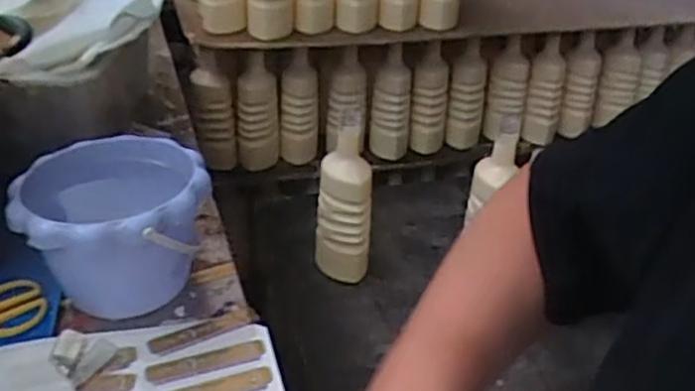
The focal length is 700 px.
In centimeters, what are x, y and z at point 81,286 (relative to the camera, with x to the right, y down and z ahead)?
(-21.6, 7.4, 57.2)

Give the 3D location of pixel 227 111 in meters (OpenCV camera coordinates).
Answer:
(-0.228, -0.160, 1.342)

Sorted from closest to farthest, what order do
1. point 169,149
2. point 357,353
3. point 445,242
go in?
point 169,149, point 357,353, point 445,242

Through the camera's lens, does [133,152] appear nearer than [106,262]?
No

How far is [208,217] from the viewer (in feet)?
2.396

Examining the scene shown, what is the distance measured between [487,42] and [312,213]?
53.7cm

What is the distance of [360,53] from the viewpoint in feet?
4.619

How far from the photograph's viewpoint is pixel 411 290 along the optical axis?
3.460ft

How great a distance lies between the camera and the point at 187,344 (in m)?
0.575

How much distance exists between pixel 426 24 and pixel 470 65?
0.410 feet

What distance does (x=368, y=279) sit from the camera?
1.063 m

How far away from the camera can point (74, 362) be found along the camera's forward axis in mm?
553

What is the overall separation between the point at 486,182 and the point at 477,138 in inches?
20.39

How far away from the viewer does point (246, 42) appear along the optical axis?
1.260m

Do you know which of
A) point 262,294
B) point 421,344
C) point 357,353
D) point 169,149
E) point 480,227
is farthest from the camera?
point 262,294

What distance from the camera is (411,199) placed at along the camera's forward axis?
137.7 centimetres

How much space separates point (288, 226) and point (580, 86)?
708 millimetres

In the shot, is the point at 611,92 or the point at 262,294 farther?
the point at 611,92

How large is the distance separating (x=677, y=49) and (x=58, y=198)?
134.8 cm

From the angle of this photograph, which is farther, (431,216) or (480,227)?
(431,216)

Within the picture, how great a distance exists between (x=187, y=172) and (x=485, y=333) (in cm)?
31.7

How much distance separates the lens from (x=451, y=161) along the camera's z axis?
1.534m

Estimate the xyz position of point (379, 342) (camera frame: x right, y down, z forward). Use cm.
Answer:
(4.5, 20.4, 97.4)
